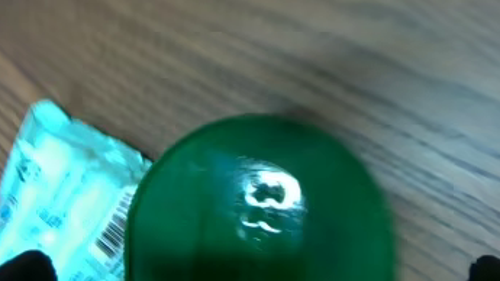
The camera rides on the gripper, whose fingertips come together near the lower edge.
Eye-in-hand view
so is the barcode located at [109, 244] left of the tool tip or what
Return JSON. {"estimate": true}
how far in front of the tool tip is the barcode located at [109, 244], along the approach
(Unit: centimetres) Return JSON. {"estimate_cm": 7}
